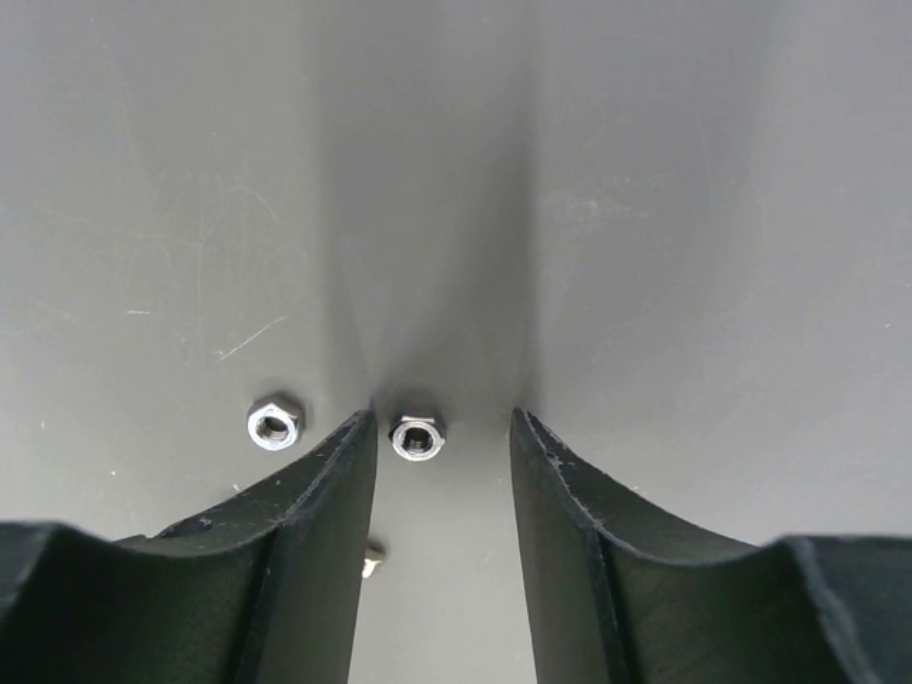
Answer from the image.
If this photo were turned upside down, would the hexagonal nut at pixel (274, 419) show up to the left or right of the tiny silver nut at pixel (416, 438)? right
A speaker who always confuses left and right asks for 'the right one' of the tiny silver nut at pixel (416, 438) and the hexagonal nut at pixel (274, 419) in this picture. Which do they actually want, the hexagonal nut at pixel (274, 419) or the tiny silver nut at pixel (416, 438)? the hexagonal nut
